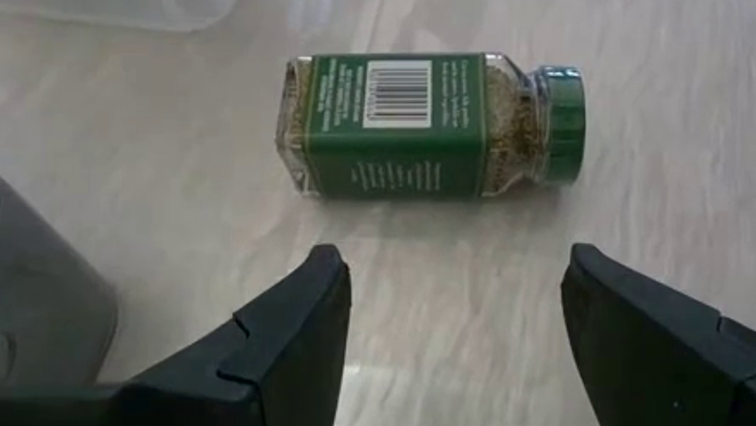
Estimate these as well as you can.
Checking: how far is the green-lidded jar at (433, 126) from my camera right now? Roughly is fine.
19cm

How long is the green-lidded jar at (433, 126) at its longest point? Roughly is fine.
11cm

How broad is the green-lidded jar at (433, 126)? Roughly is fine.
5cm

